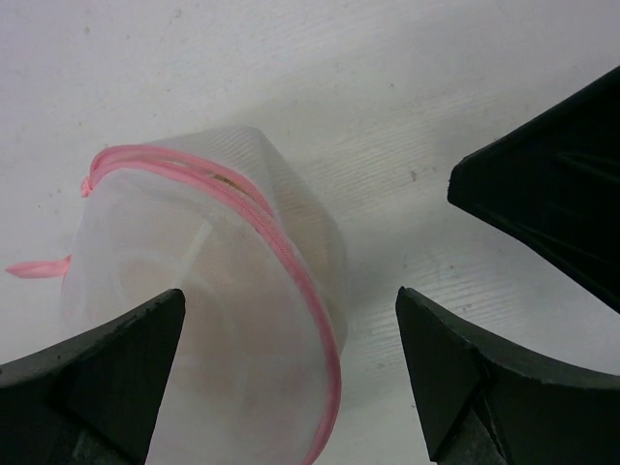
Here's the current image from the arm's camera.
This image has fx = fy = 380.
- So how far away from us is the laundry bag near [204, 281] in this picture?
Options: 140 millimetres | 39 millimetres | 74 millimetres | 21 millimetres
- 140 millimetres
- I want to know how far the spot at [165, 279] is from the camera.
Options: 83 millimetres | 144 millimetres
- 144 millimetres
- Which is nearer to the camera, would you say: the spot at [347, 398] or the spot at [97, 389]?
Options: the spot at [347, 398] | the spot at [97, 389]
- the spot at [97, 389]
